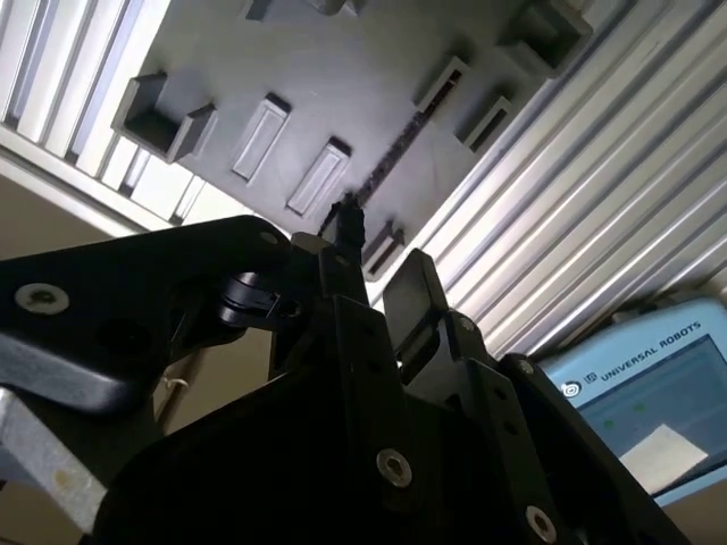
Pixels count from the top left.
Which is nearer to the camera, would you say: the point at (494, 445) or the point at (423, 45)?
A. the point at (494, 445) B. the point at (423, 45)
A
Quick check: how far is the point at (47, 321) from the point at (159, 50)?
A. 26.4 cm B. 13.1 cm
A
So how far away from us is the point at (150, 204) in this picture?
A. 32.5 cm B. 15.3 cm
A
Out of the point at (661, 223) and the point at (159, 50), which is closer in?
A. the point at (159, 50) B. the point at (661, 223)
A
Which is nearer in depth, the point at (47, 321) or the point at (83, 48)?
A. the point at (83, 48) B. the point at (47, 321)
B
How far is the point at (423, 45) away from the point at (83, 48)?
A. 21.0 cm B. 32.5 cm
A
From the point at (494, 445), how far is the point at (661, 223)?
A. 32.6 cm B. 55.6 cm C. 94.8 cm D. 19.1 cm
A
